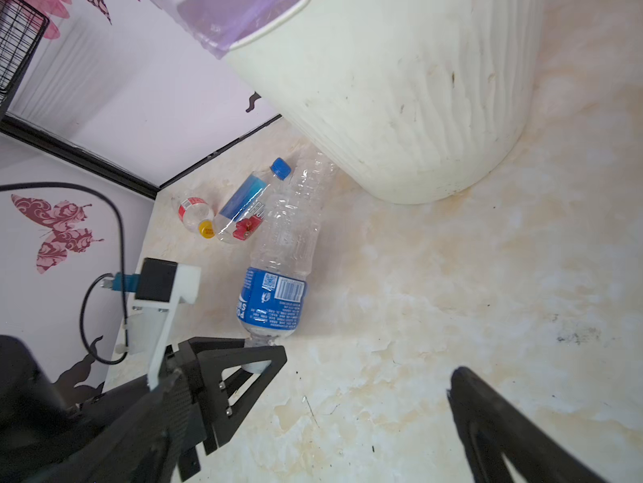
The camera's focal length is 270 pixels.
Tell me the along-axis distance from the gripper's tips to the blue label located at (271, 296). 134 millimeters.
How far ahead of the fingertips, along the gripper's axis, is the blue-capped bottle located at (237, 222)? 356 millimeters.
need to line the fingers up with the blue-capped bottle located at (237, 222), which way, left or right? Left.
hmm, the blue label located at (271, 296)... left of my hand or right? Left.
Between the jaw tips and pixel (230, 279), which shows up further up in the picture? Pixel (230, 279).
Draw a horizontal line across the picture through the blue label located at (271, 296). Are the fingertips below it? Yes.
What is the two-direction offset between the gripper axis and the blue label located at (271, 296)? Left 46 millimeters and down 71 millimeters.
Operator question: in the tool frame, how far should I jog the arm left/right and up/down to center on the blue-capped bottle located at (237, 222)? Left 144 millimeters and down 104 millimeters.
